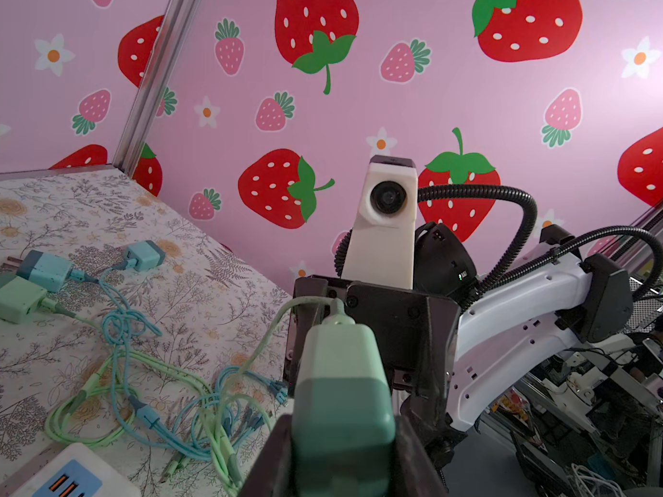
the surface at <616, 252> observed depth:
26 inches
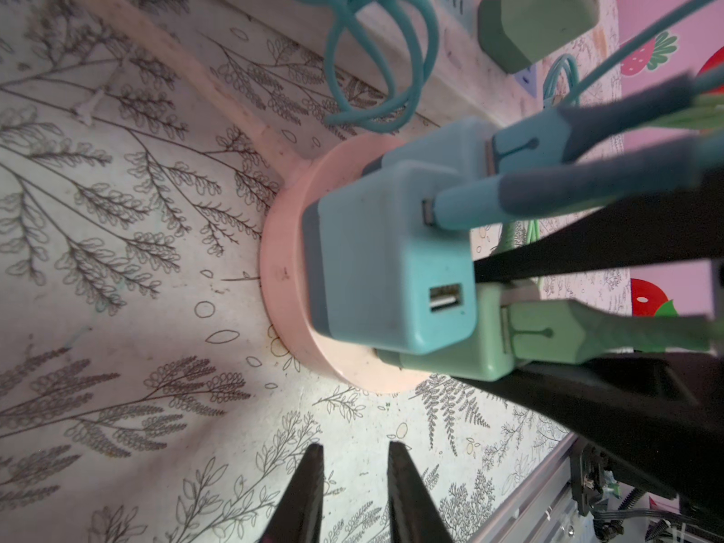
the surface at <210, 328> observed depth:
4 inches
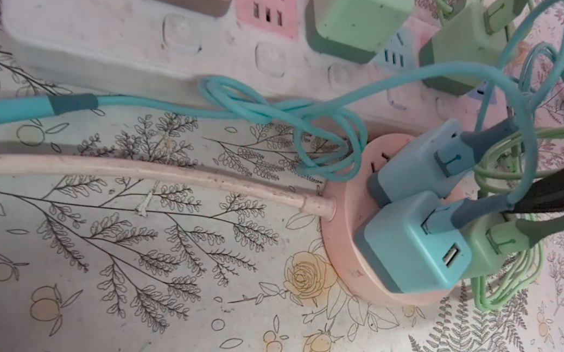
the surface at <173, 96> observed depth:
8 inches
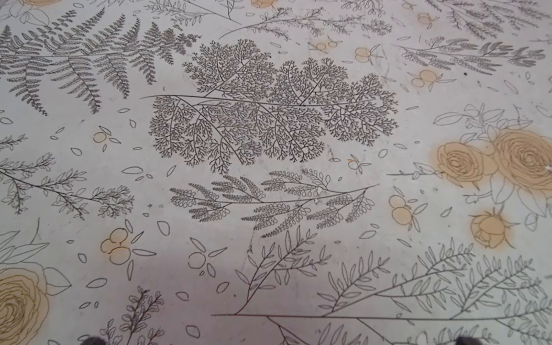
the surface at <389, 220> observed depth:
7 inches
